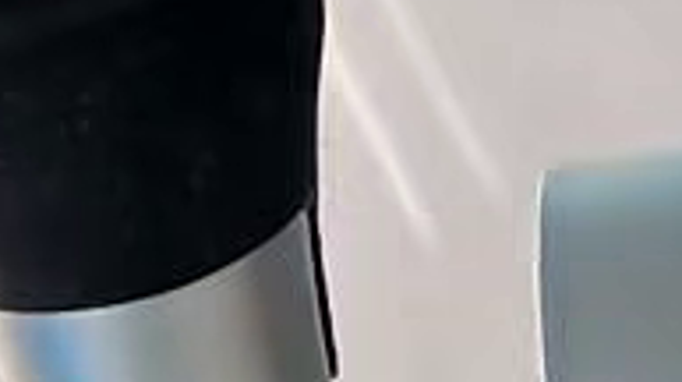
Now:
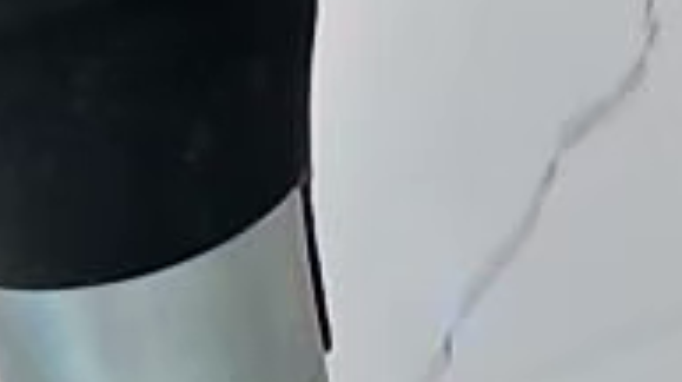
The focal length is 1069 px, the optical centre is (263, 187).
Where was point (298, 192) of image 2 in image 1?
on the gripper
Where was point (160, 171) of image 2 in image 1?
on the gripper
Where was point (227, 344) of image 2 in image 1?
on the gripper
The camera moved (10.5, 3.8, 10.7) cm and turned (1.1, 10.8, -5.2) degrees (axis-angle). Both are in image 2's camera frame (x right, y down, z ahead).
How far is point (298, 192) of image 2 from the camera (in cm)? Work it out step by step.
Match in image 1: it moves with the camera, so can't triangulate
Depth ≈ 8.6 cm
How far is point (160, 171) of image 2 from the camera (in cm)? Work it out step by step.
Match in image 1: it moves with the camera, so can't triangulate
Depth ≈ 6.3 cm
